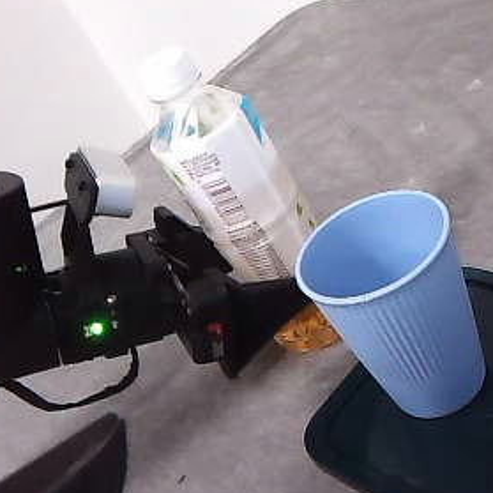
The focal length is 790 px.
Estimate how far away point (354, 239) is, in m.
0.42
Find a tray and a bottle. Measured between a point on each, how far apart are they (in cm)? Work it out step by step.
Tray: at (460, 474), depth ~ 38.7 cm
Bottle: at (212, 144), depth ~ 40.7 cm
Offset across the image ~ 20.5 cm
Depth offset = 40.7 - 38.7 = 2.0 cm
Straight-line distance = sqrt(offset across the image**2 + depth offset**2) = sqrt(20.5**2 + 2.0**2) = 20.6 cm
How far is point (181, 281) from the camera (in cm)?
45.4
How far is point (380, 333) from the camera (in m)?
0.37
